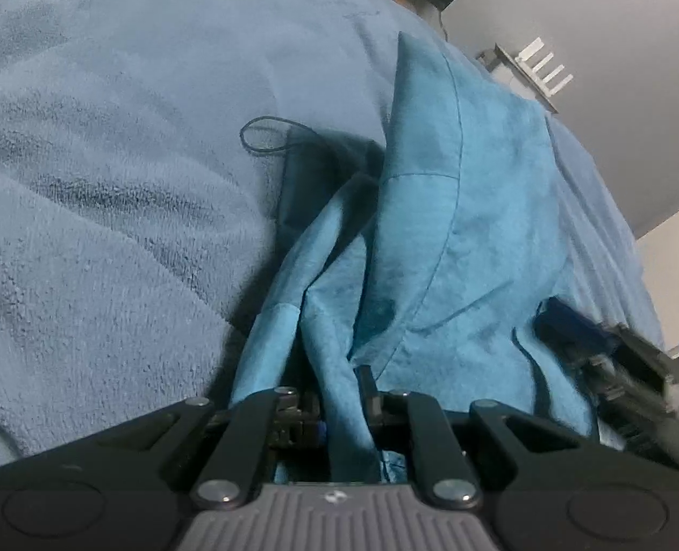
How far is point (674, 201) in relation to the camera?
206.4 cm

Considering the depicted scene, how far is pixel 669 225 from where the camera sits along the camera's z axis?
2169mm

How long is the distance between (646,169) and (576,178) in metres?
1.82

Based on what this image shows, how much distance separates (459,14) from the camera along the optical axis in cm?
149.8

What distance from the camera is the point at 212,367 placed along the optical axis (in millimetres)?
166

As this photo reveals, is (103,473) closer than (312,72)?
Yes

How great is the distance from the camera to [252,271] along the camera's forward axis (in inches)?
8.27

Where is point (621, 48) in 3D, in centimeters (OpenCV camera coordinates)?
(143.6, -115.2, 143.2)

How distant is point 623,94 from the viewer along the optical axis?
5.306ft

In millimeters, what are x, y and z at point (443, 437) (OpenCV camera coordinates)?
(22, 34, 78)

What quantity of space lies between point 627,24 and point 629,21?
0.86 inches

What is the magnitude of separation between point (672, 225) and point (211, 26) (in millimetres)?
3100

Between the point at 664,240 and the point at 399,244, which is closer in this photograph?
the point at 399,244

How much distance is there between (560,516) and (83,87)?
0.938 ft

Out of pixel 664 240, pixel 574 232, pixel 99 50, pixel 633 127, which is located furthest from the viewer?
pixel 664 240

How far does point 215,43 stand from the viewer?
0.31 meters

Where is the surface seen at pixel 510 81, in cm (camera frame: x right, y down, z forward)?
(75.2, -84.9, 151.8)

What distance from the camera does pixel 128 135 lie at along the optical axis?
0.20 metres

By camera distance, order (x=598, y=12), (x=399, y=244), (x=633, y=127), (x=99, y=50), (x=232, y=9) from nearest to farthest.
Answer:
(x=399, y=244) < (x=99, y=50) < (x=232, y=9) < (x=598, y=12) < (x=633, y=127)

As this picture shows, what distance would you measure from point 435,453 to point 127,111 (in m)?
0.24

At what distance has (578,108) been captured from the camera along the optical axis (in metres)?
1.74

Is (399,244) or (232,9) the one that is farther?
(232,9)

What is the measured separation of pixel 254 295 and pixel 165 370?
0.07 metres
